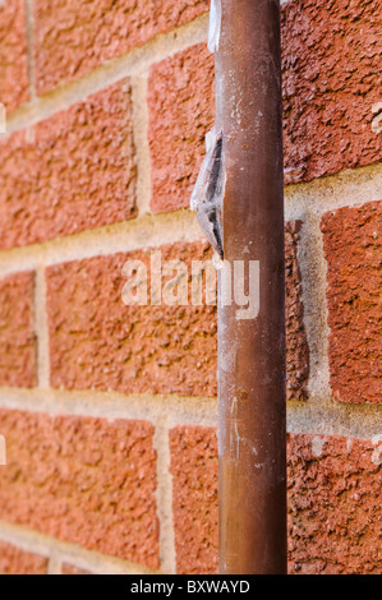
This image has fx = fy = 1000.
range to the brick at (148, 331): 42 cm.
